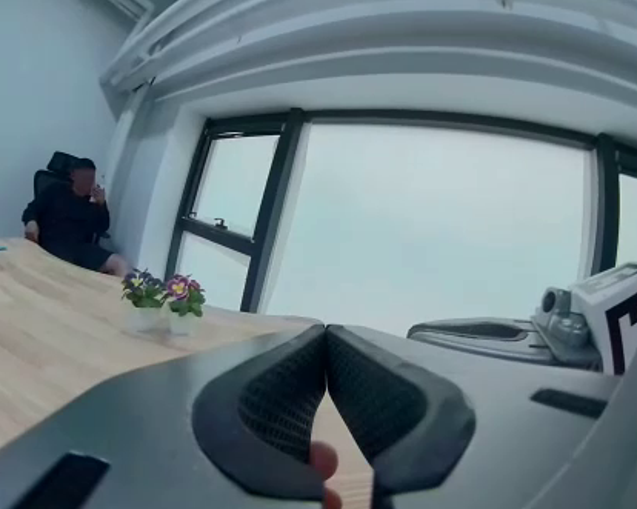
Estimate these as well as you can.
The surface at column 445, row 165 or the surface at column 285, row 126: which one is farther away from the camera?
the surface at column 285, row 126
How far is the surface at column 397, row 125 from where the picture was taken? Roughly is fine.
~1.05 m
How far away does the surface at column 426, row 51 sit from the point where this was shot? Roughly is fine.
~0.68 m
